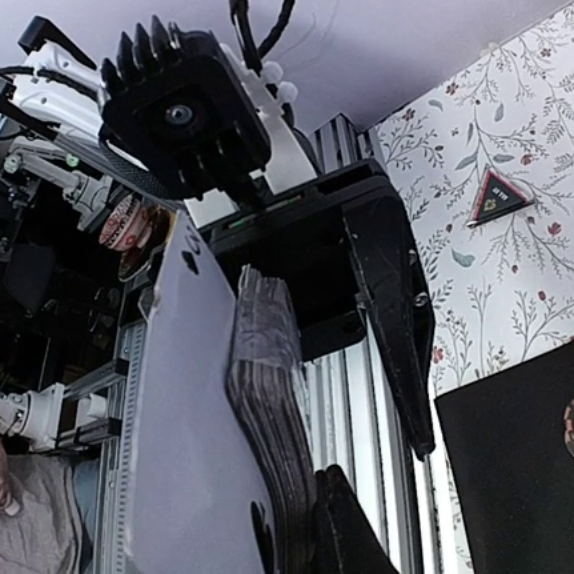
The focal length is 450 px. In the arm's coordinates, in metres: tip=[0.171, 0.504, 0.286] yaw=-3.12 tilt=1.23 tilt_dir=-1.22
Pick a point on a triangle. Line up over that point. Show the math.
Triangle: pixel (500, 197)
Spot straight below the gripper: (548, 494)
Offset right in the image ≈ 0.033 m, ignoring height (the point only appears left of the landing spot because of the viewpoint)
Offset up in the image ≈ 0.256 m
Image right, in the arm's axes = (cos(yaw), sin(yaw)) = (cos(-3.12), sin(-3.12)) = (-1.000, -0.022)
Image up, in the arm's axes = (-sin(yaw), cos(yaw)) = (0.022, -1.000)
Move = offset right * image right + offset up * image up = 0.033 * (-1.000, -0.022) + 0.256 * (0.022, -1.000) = (-0.027, -0.257) m
New position = tip + move = (0.171, 0.504) + (-0.027, -0.257) = (0.144, 0.247) m
Length of the move = sqrt((-0.027)^2 + (-0.257)^2) = 0.258 m
Already lined up (within 0.02 m)? 0.258 >= 0.02, so no
